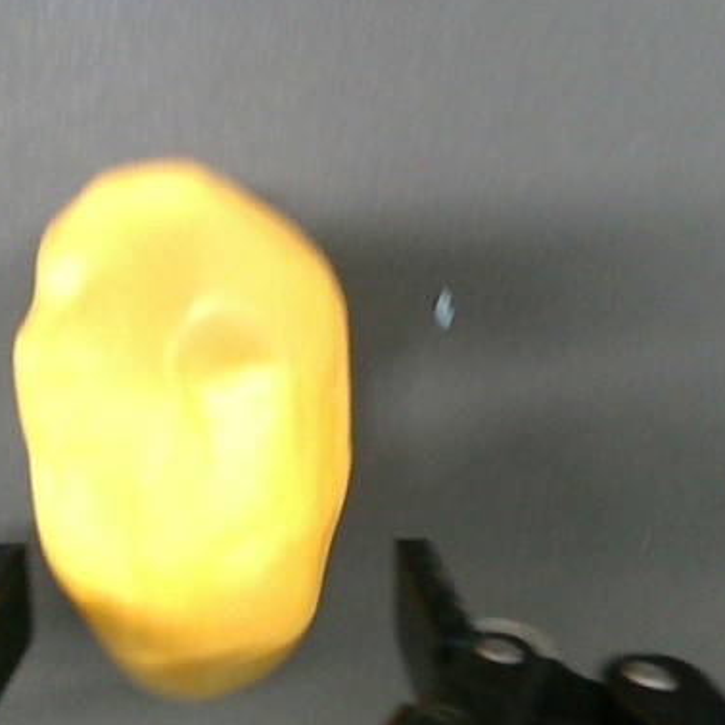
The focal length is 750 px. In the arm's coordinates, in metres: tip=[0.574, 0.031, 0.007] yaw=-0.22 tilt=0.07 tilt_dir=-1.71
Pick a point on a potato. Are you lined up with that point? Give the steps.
Potato: pixel (183, 428)
Spot straight below the gripper: (214, 600)
Offset right in the picture: about -0.001 m
Offset up in the picture: about 0.052 m
Picture right, in the arm's axes = (cos(yaw), sin(yaw)) = (cos(-0.22), sin(-0.22)) = (0.976, -0.218)
Picture up, in the arm's axes = (-sin(yaw), cos(yaw)) = (0.218, 0.976)
Move = offset right * picture right + offset up * picture up = -0.001 * (0.976, -0.218) + 0.052 * (0.218, 0.976) = (0.010, 0.051) m
Target = tip + move = (0.574, 0.031) + (0.010, 0.051) = (0.584, 0.082) m
Distance to move = sqrt(0.010^2 + 0.051^2) = 0.052 m
Lined up (within 0.02 m)? 0.052 >= 0.02, so no
